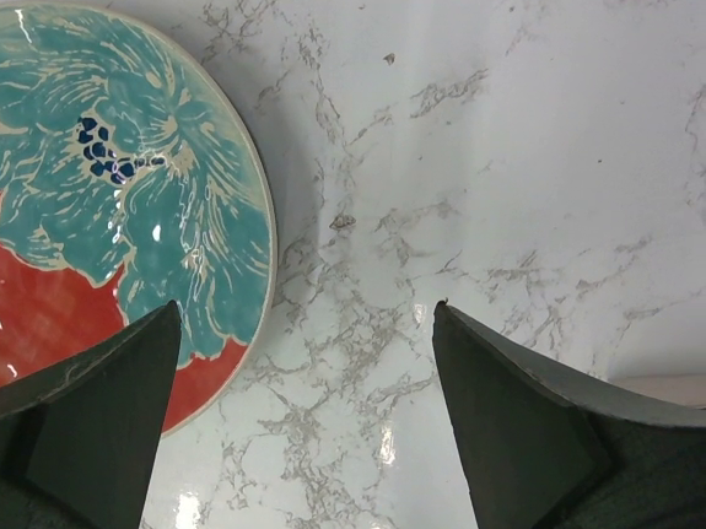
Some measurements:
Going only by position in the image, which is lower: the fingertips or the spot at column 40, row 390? the spot at column 40, row 390
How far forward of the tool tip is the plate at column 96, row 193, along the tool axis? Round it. 10 cm
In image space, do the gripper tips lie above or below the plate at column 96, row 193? below
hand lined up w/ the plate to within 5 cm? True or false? false
